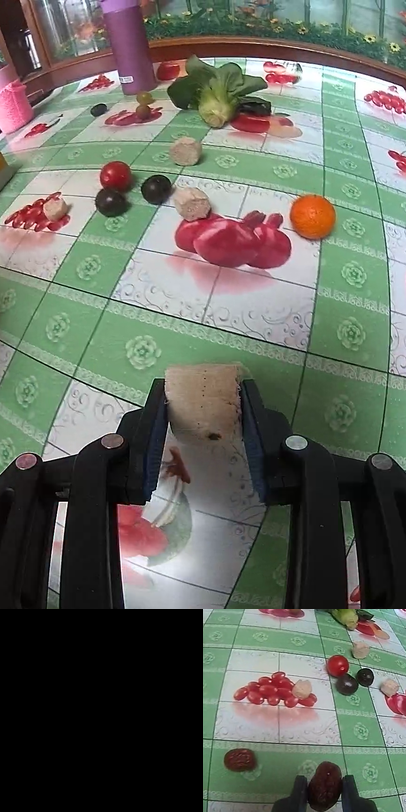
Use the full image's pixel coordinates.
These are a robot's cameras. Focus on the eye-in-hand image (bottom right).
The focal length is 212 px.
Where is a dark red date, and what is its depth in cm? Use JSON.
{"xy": [323, 790], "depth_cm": 11.3}
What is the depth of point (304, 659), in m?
0.286
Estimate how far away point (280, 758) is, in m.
0.200
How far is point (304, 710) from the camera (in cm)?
23.9
